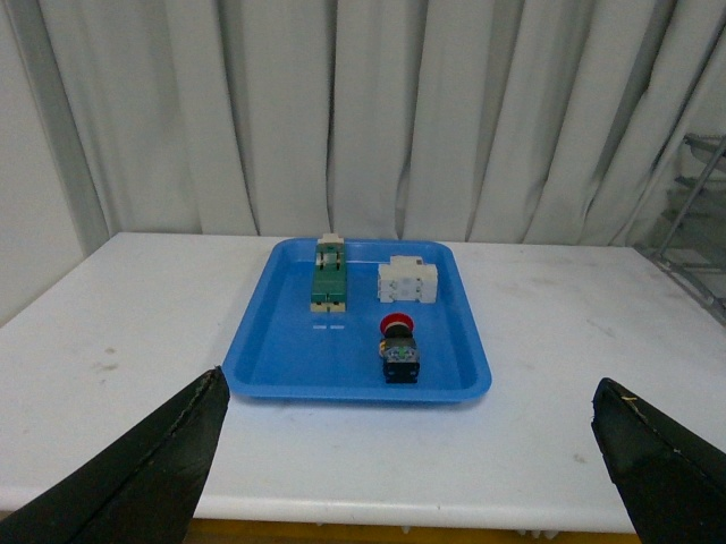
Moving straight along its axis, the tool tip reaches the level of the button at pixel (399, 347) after 28.9 centimeters.
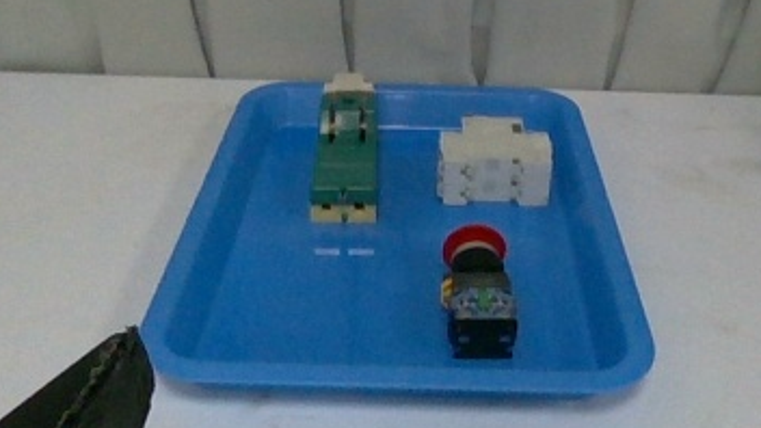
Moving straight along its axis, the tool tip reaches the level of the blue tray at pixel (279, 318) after 30.6 centimeters.
